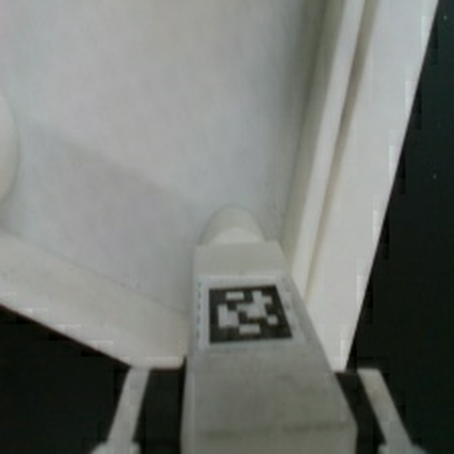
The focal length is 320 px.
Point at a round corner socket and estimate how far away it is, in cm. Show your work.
Pixel: (230, 225)
Edge pixels: (206, 227), (257, 224)
Size in the image = sqrt((257 - 206)^2 + (227 - 224)^2) = 51 px
Real size ≈ 2.3 cm
Depth = focal length * real size / size in the image = 320 * 2.3 / 51 = 14.4 cm
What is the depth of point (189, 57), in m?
0.14
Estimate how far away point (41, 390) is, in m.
0.15
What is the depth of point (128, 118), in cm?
13.9
